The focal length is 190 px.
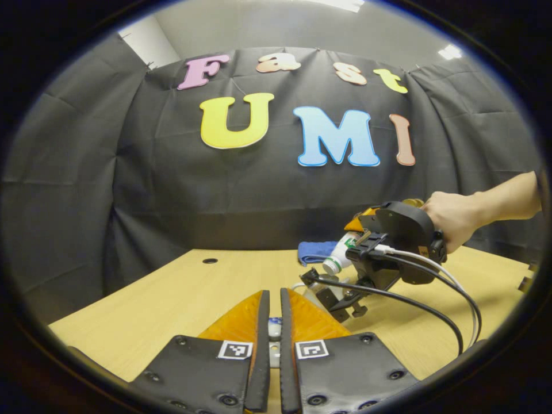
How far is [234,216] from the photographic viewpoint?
76.9cm

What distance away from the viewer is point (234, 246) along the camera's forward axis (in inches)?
31.22

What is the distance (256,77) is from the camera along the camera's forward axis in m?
0.74

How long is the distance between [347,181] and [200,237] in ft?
2.36

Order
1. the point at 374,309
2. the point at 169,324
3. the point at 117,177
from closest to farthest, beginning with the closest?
1. the point at 169,324
2. the point at 374,309
3. the point at 117,177

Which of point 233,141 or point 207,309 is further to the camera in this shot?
point 233,141

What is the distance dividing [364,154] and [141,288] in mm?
1013

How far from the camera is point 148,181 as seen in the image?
0.72 meters

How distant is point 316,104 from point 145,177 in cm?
91.5

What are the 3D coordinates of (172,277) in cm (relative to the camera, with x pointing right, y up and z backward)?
(-32.0, -24.8, -46.7)

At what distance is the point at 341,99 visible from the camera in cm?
73.6

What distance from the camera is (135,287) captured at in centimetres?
35.9

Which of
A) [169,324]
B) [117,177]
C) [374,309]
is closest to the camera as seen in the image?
[169,324]

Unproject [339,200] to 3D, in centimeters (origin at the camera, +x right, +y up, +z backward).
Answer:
(27.2, 3.0, -75.2)

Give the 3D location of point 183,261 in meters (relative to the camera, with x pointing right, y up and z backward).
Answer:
(-0.361, -0.242, -0.620)

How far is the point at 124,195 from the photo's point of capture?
2.284ft

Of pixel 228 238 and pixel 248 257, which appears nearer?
pixel 248 257

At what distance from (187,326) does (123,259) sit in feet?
2.62

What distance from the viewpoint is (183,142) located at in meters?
0.73

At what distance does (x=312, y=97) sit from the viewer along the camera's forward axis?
0.74 metres

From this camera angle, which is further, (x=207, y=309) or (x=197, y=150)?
(x=197, y=150)

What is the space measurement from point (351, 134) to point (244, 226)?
68.3 cm
